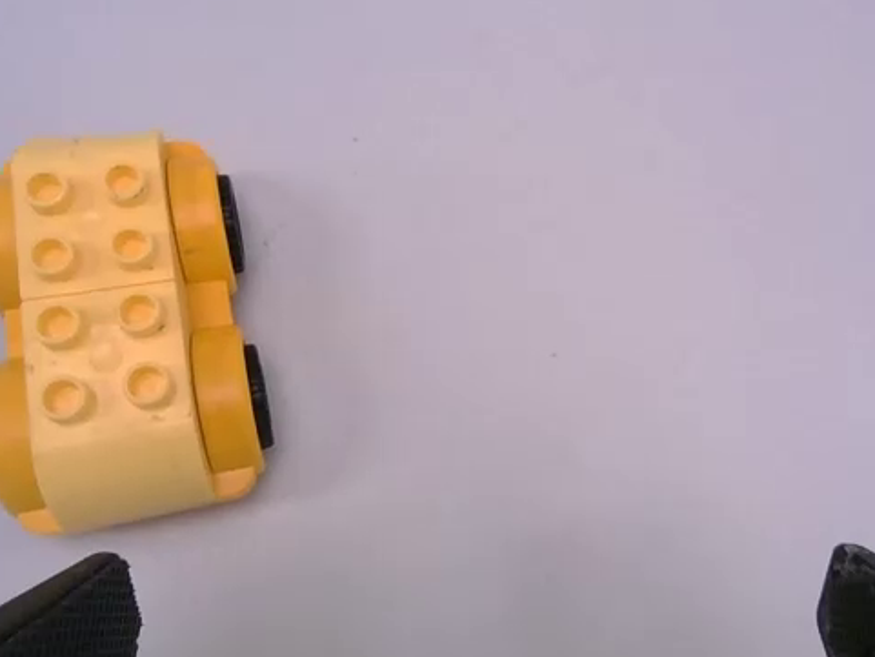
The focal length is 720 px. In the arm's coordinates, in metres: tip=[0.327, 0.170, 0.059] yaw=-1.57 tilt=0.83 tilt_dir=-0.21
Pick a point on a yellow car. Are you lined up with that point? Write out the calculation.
Yellow car: pixel (106, 457)
Where the gripper would land if lowered vertically: (395, 591)
Error right in the picture ≈ -0.065 m
Error up in the picture ≈ 0.026 m
Picture right, in the arm's axes = (cos(yaw), sin(yaw)) = (cos(-1.57), sin(-1.57)) = (0.001, -1.000)
Picture up, in the arm's axes = (-sin(yaw), cos(yaw)) = (1.000, 0.001)
Move = error right * picture right + error up * picture up = -0.065 * (0.001, -1.000) + 0.026 * (1.000, 0.001) = (0.026, 0.065) m
Target = tip + move = (0.327, 0.170) + (0.026, 0.065) = (0.353, 0.235) m
Length of the move = sqrt(0.026^2 + 0.065^2) = 0.070 m
Lined up (within 0.02 m)? 0.070 >= 0.02, so no
